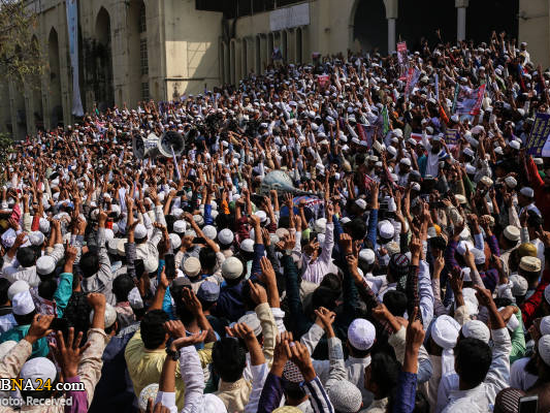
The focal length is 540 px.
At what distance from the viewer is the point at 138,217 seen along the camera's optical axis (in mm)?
6551

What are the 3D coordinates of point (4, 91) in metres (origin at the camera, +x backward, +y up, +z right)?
(-47.53, 10.06, -23.63)

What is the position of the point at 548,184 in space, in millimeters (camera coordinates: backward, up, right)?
(-6410, 266, 3283)

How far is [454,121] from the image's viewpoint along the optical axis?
30.7 feet

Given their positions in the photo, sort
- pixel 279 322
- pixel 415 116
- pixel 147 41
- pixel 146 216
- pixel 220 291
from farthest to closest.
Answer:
pixel 147 41, pixel 415 116, pixel 146 216, pixel 220 291, pixel 279 322

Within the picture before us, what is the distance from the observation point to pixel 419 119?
10.2 m

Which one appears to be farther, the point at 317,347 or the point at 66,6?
the point at 66,6

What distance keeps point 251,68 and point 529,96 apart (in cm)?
1955

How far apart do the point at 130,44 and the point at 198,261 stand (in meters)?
29.4

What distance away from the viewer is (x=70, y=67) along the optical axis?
37136mm

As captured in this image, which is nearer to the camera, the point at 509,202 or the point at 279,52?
the point at 509,202

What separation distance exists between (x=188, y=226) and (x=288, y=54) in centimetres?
2009

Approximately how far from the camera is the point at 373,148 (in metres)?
10.1

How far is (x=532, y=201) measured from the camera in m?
6.38

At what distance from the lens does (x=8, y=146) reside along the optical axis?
962cm

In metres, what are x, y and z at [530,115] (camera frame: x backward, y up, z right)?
(-10.00, 1.71, 4.79)

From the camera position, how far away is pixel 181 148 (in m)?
13.0

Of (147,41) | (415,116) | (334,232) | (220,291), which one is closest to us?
(220,291)

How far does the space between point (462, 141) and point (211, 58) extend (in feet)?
77.4

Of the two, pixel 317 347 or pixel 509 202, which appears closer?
pixel 317 347

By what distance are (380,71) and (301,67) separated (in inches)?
224

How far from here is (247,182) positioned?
9432mm

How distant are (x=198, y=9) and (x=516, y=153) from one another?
24.5 m
